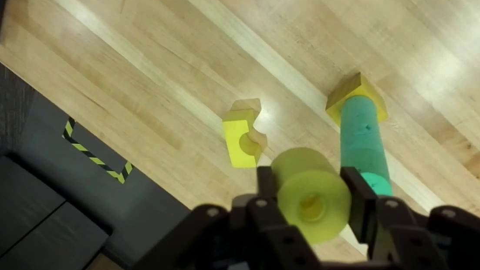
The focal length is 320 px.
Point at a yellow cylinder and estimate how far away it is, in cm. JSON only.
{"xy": [313, 190], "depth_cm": 14.4}
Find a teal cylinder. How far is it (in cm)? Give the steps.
Location: (363, 156)
Opposite edges: (340, 151), (382, 143)
Size in the image = sqrt((382 - 340)^2 + (151 - 143)^2) = 43 px
Actual size ≈ 3.5 cm
Distance from the camera = focal length * actual size / size in the image = 320 * 3.5 / 43 = 26.0 cm
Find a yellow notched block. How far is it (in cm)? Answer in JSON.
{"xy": [238, 120], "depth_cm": 43.2}
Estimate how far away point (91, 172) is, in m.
2.152
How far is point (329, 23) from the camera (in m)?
0.374
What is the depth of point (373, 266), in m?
0.094
